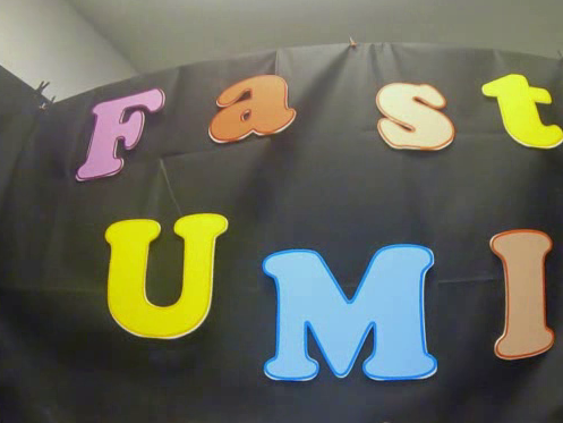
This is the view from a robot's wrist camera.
<question>The surface at (175, 333) is how far from the camera? Reply in plain English.</question>
<answer>71.1 centimetres or so.</answer>
<question>Please give distance of the surface at (369, 315) from the surface at (175, 333). Reply in plain English.</question>
<answer>Somewhere around 40.2 centimetres.</answer>
<question>Is the surface at (414, 355) set back farther from the camera than the surface at (78, 47)?</question>
<answer>No</answer>
<question>Please tell me the depth of the surface at (58, 147) as seen from the camera. Reply in plain English.</question>
<answer>That's 102.0 centimetres.</answer>
<question>Range to the surface at (23, 239)? Reply in plain English.</question>
<answer>Roughly 88.9 centimetres from the viewpoint.</answer>
<question>Estimate how far the surface at (78, 47) lies from the surface at (512, 154) in the physical scene. Reply in plain English.</question>
<answer>224.5 centimetres or so.</answer>
